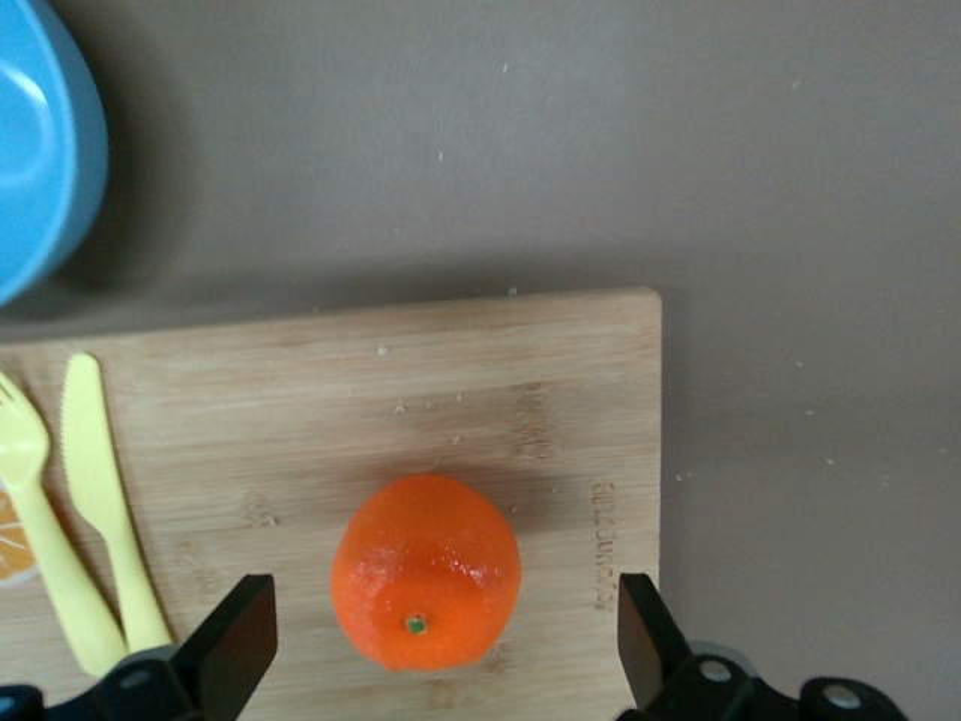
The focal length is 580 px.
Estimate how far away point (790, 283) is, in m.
0.251
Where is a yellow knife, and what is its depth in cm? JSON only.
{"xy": [110, 512], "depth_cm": 24.7}
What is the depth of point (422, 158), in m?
0.230
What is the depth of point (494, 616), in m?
0.213
